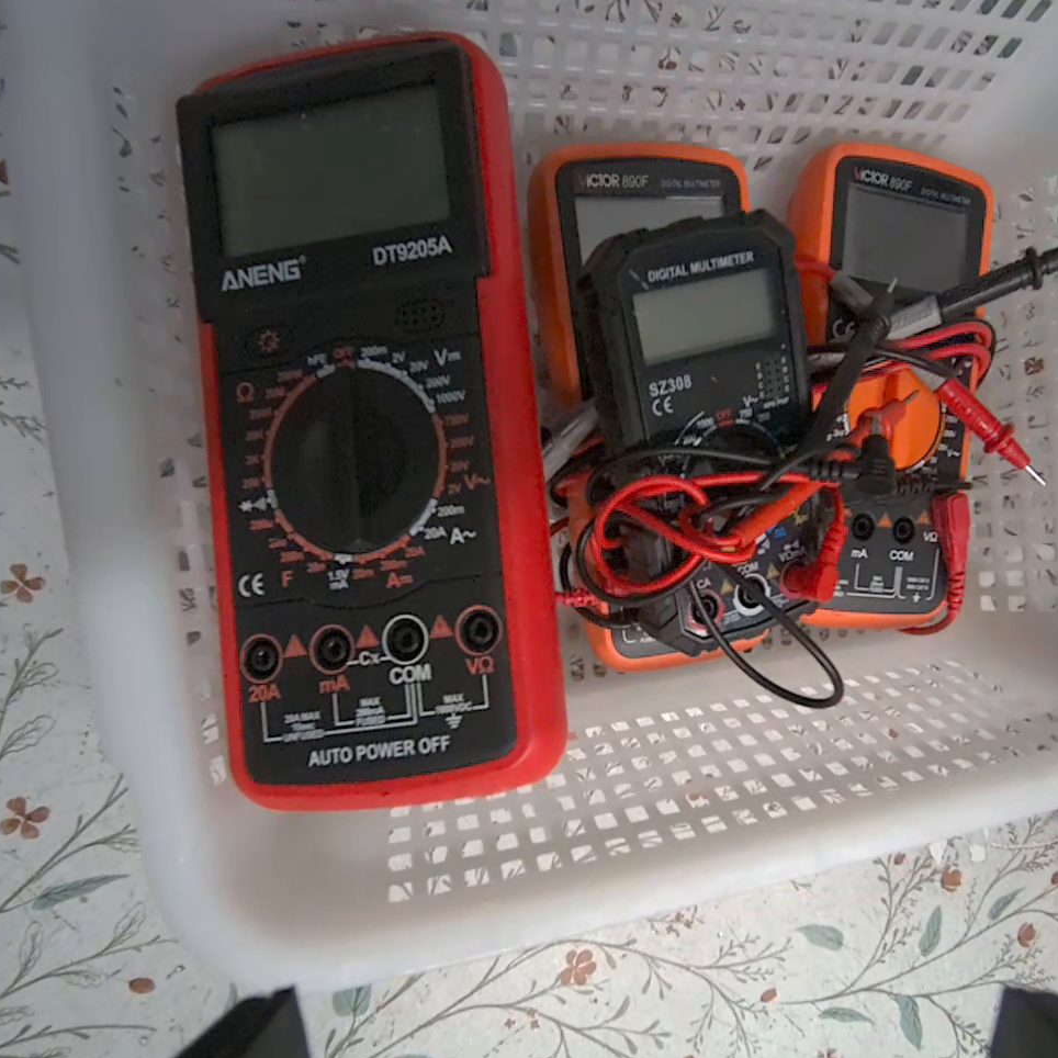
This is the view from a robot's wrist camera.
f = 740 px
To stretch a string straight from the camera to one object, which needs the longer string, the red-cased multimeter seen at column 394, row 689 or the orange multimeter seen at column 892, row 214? the orange multimeter
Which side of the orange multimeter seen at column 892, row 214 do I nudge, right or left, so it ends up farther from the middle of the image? left
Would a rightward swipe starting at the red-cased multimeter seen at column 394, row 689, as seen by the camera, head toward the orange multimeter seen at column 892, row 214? yes
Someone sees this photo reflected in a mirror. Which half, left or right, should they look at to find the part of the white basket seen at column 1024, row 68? left
